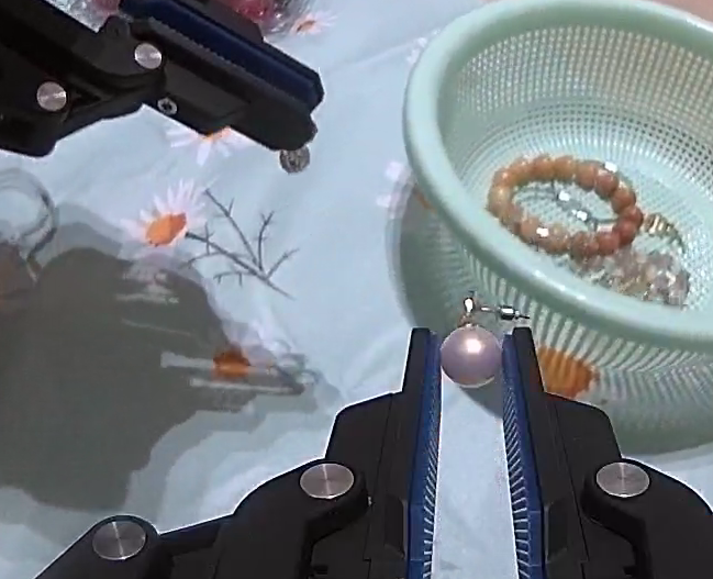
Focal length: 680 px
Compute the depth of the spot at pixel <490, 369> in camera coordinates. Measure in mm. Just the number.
125
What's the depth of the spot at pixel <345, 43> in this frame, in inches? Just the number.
15.5
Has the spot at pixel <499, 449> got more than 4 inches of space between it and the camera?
yep
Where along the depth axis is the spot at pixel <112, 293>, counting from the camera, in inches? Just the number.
11.2
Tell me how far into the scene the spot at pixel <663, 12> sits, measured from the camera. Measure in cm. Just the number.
30.3
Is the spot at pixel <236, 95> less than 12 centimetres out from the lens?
nope
